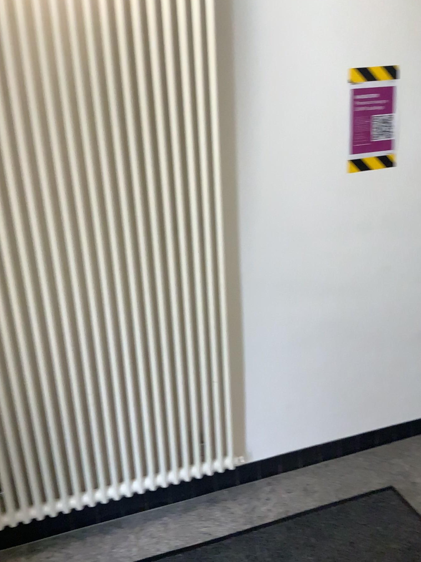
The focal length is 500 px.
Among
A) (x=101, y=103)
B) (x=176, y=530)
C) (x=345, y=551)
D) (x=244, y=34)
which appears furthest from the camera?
(x=176, y=530)

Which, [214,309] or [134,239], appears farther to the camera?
[214,309]

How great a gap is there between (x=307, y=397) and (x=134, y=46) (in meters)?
1.50

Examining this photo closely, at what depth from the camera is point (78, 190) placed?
158cm

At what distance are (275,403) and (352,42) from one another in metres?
1.42

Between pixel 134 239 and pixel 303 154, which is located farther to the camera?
pixel 303 154

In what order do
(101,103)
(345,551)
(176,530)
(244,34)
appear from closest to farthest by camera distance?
(101,103) → (244,34) → (345,551) → (176,530)

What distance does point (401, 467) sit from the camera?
2.18m

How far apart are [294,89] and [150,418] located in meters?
1.30

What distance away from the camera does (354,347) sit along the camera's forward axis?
6.98 ft

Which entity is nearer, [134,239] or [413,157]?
[134,239]

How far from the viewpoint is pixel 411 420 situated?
233 centimetres

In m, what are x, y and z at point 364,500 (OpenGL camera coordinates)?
(0.62, -0.88, -2.00)

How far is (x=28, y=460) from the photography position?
5.86 feet

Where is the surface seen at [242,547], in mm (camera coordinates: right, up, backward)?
(116, -963, -1820)

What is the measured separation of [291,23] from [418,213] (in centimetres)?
90

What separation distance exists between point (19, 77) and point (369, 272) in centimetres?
145

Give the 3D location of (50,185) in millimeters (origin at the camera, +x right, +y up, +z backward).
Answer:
(-500, 297, -1559)

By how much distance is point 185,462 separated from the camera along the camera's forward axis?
1992 millimetres

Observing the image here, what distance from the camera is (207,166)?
65.2 inches

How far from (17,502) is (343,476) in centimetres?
130

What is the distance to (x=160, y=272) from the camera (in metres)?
1.72

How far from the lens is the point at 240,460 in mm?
2082
